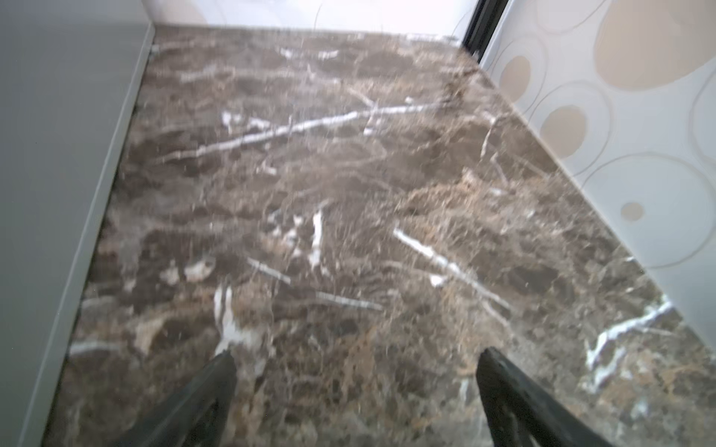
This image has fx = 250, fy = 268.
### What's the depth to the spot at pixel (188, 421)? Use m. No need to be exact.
0.07

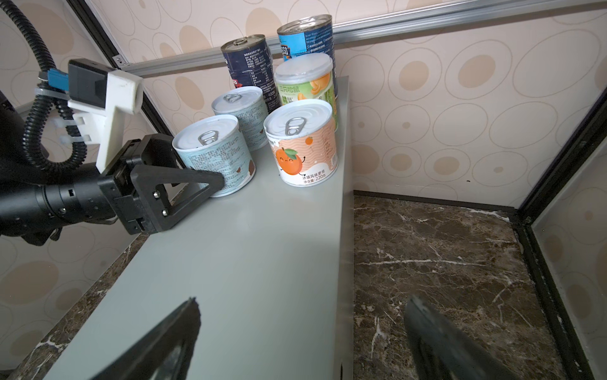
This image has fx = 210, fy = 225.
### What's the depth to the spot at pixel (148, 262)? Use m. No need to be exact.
0.21

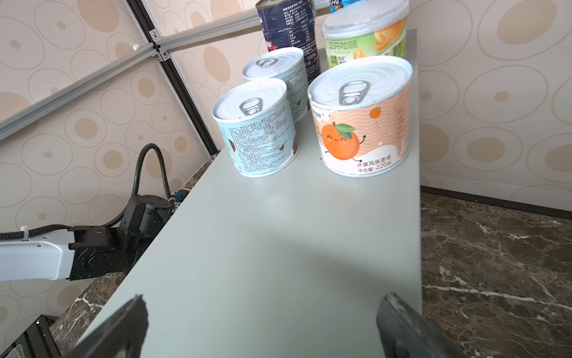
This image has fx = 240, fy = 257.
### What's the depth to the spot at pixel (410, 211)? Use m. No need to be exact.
0.17

